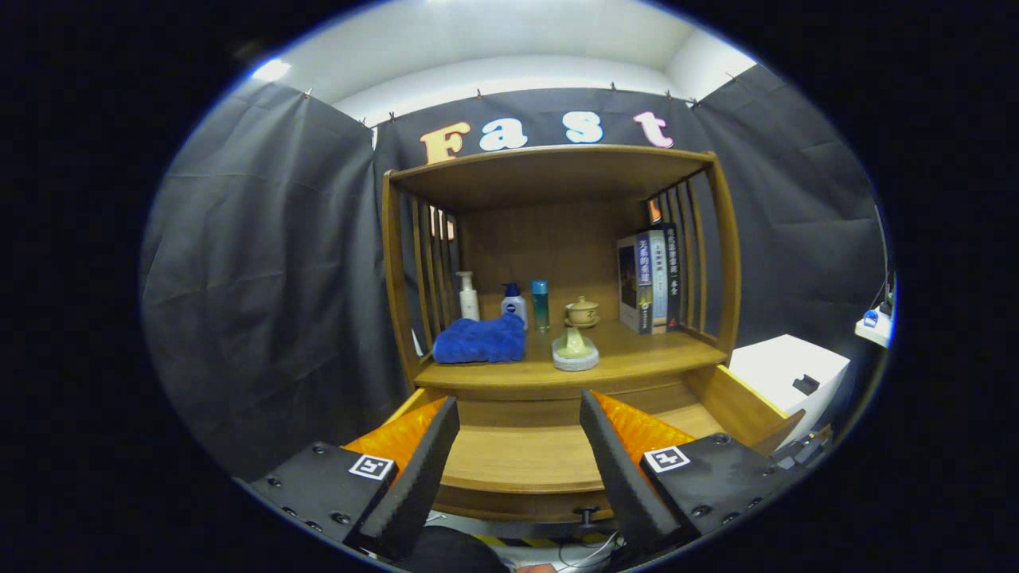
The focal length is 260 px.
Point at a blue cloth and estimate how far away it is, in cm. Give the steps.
Location: (480, 341)
Opposite edges: (435, 340), (525, 337)
Apparent span = sqrt((525 - 435)**2 + (340 - 337)**2) = 90 px
Actual span ~ 15.9 cm
Distance from the camera = focal length * actual span / apparent span = 260 * 15.9 / 90 = 45.9 cm
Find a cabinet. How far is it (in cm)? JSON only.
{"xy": [720, 239], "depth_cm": 32.4}
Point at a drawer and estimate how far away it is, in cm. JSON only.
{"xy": [525, 458], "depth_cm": 30.6}
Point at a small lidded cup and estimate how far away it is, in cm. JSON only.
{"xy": [583, 311], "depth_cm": 61.4}
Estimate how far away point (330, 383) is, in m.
0.759
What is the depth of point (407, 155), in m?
1.157
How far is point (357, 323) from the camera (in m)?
0.989
